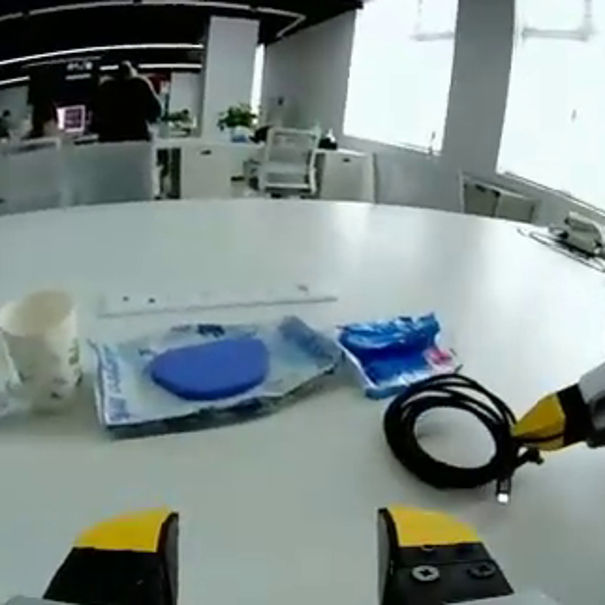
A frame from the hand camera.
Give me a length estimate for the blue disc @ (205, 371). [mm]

close to 100mm

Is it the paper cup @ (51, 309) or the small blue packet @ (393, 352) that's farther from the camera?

The small blue packet sits farther back.

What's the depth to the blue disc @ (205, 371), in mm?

Maybe 335mm.

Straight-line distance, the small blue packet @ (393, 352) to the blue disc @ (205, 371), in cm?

18.3cm

